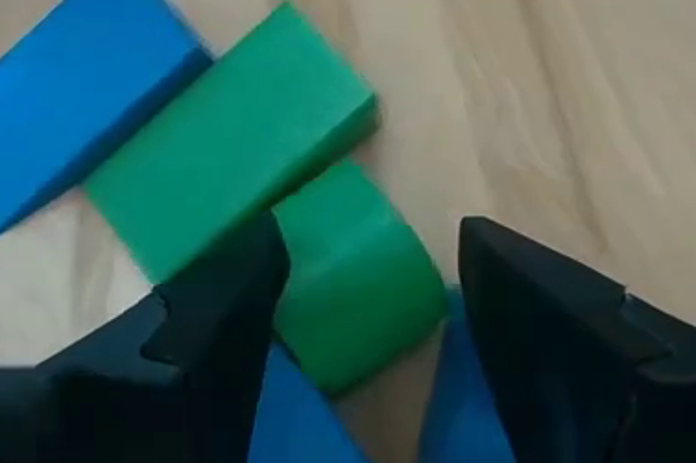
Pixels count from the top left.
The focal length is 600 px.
Query: Sliding the green block @ (274,113) straight sideways in the image until it meets the blue block @ (109,58), which direction would it travel: left or right?
(a) right
(b) left
Result: b
Query: Which half of the photo, left or right, would you crop off to keep the blue block @ (109,58)?
(a) left
(b) right
Result: b
